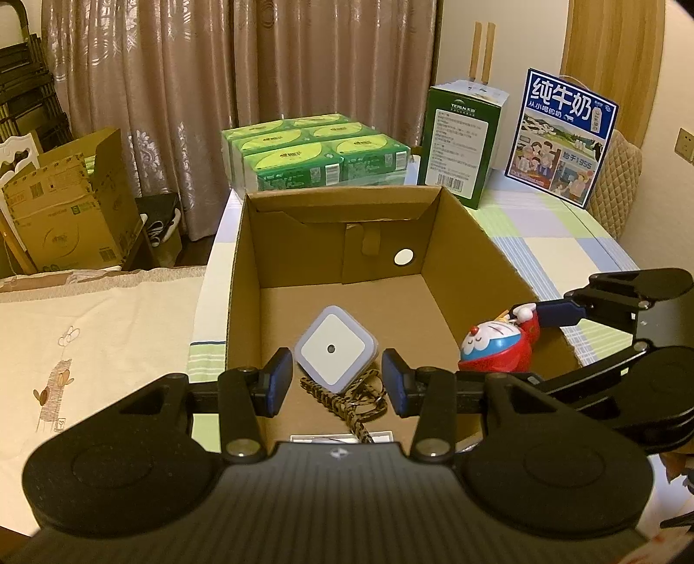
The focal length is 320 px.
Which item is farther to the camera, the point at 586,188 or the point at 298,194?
the point at 586,188

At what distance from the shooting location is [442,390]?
8.6 cm

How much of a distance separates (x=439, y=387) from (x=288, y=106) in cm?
146.0

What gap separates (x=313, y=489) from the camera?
0.049 metres

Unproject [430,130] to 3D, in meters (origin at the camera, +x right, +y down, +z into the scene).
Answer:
(0.160, -0.255, 0.513)

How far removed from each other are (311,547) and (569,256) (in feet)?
1.976

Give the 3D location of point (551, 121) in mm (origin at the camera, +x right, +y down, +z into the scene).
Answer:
(475, -344, 549)

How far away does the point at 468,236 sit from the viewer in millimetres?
295

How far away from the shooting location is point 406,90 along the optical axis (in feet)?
4.353

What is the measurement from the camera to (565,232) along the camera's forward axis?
1.733ft

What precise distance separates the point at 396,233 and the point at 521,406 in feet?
0.965

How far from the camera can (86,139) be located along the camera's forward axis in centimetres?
74.7

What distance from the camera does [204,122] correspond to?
4.207 ft

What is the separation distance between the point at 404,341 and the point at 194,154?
143.4 cm

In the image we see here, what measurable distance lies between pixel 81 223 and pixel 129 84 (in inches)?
30.93

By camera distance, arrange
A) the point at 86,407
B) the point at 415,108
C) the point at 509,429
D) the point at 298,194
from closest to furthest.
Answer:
the point at 509,429 → the point at 298,194 → the point at 86,407 → the point at 415,108

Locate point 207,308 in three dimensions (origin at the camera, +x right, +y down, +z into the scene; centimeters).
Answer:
(-15.6, 3.8, 36.2)

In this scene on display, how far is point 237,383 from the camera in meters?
0.090

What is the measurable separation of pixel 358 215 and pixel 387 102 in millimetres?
1239

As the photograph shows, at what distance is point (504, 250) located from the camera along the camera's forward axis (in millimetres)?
469

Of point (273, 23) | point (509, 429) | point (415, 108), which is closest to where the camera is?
point (509, 429)

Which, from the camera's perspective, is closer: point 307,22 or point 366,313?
point 366,313

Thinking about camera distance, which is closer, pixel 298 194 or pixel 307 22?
pixel 298 194
